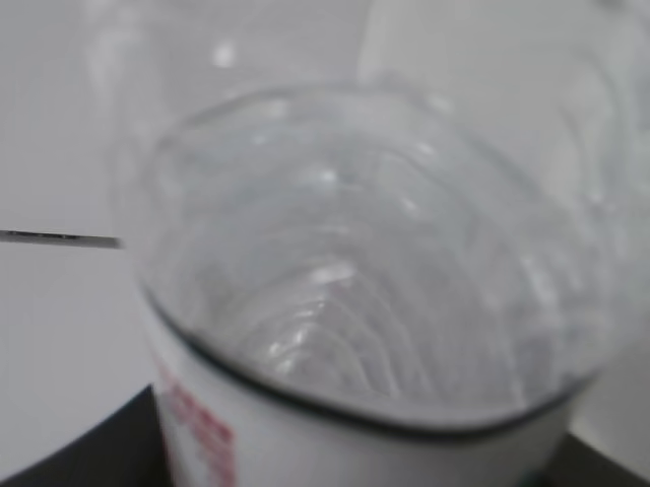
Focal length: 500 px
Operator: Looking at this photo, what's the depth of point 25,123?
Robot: Close to 12.1 in.
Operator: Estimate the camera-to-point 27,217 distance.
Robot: Approximately 12.5 in.
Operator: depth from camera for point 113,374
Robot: 13.6 in.
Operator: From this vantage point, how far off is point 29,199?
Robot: Around 12.5 in.
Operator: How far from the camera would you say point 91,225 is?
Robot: 12.9 in, roughly.
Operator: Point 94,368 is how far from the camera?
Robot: It's roughly 13.6 in from the lens.
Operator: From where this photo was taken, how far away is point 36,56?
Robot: 12.0 in from the camera.
